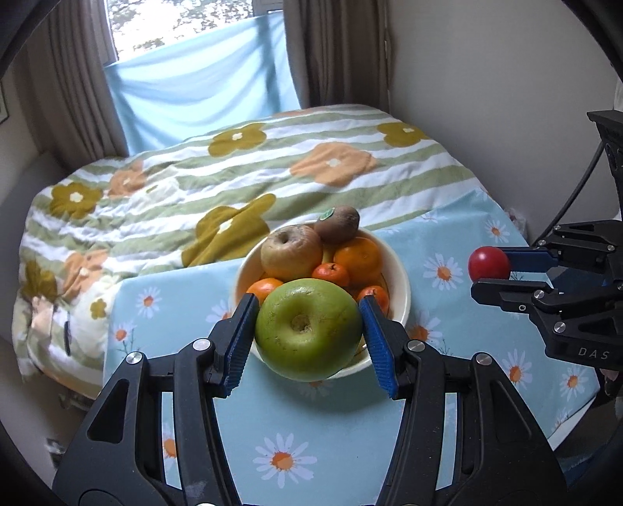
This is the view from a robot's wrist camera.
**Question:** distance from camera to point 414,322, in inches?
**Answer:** 9.8 in

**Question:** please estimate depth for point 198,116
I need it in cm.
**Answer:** 119.8 cm

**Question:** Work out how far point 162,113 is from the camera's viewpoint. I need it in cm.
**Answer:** 109.6 cm

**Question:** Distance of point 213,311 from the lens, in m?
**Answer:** 0.281 m

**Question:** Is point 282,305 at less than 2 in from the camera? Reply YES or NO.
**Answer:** NO

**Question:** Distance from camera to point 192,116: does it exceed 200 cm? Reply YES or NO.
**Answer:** NO

